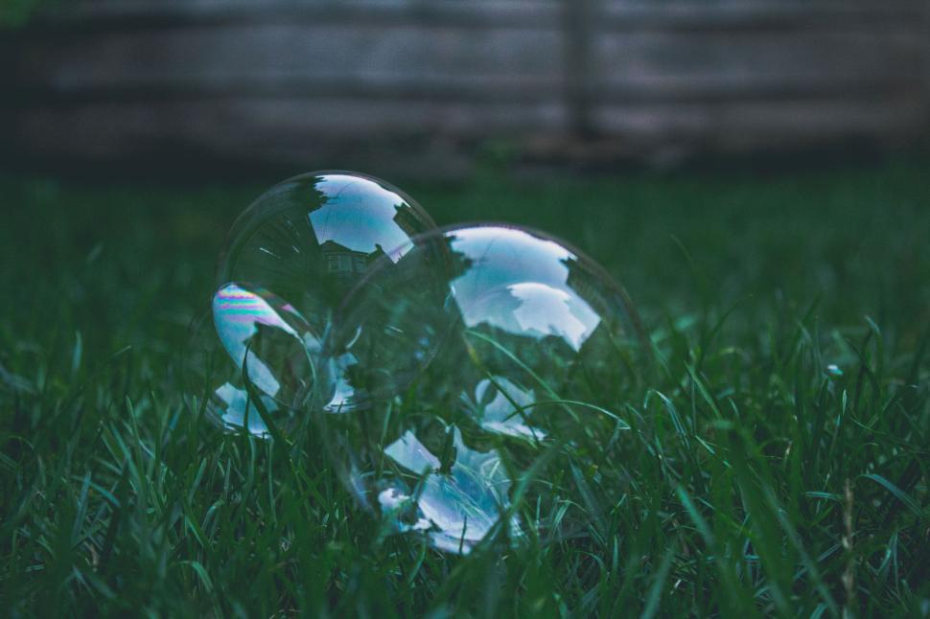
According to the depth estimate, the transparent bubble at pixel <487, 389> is 15.6 inches from the camera.
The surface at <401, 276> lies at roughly 15.5 inches from the camera.
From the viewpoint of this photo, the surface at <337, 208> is 15.6 inches away.
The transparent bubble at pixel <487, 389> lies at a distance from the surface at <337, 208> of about 2.8 inches.
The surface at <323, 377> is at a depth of 15.2 inches.
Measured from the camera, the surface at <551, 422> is 15.4 inches away.
